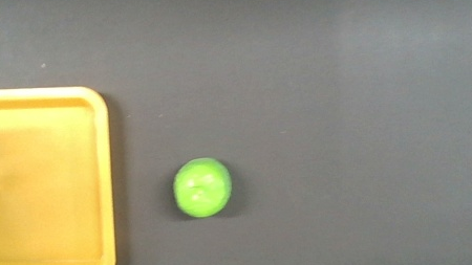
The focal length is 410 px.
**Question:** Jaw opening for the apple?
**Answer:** 7.1 cm

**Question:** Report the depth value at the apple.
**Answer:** 48.0 cm

